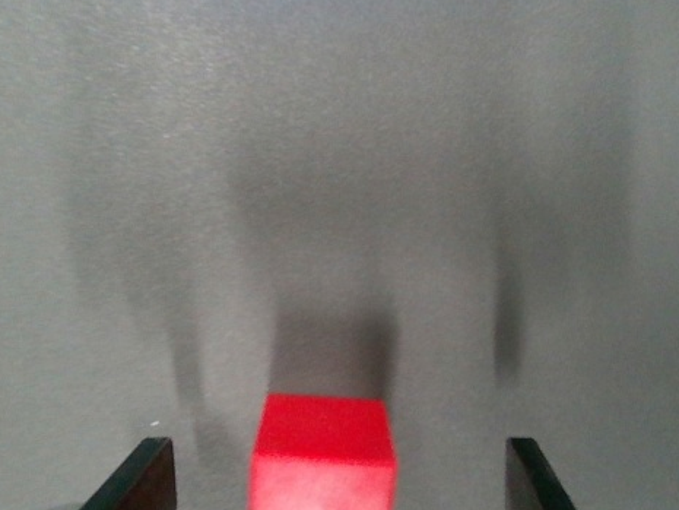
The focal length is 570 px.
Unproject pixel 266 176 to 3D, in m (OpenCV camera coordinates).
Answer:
(-0.020, -0.021, 0.154)

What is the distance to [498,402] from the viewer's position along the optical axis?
0.168m

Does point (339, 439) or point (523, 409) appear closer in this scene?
point (339, 439)

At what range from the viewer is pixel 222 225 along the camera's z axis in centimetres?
15.7

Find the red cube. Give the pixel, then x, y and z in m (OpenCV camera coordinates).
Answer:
(321, 509), at (-0.004, 0.061, 0.134)

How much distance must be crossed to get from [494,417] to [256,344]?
0.075 metres

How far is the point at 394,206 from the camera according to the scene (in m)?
0.157

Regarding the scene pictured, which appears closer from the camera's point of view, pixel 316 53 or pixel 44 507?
pixel 316 53

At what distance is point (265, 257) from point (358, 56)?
0.060 m

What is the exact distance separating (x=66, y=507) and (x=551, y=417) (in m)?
0.149

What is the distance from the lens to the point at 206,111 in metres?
0.151

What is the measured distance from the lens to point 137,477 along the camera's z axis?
132 mm

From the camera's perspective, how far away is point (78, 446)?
0.168 metres

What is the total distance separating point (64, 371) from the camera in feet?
0.537

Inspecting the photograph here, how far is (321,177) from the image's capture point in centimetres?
15.5

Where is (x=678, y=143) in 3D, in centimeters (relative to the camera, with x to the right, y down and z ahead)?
(9.6, -3.2, 15.5)

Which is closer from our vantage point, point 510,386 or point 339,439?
point 339,439

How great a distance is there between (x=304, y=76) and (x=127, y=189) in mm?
56
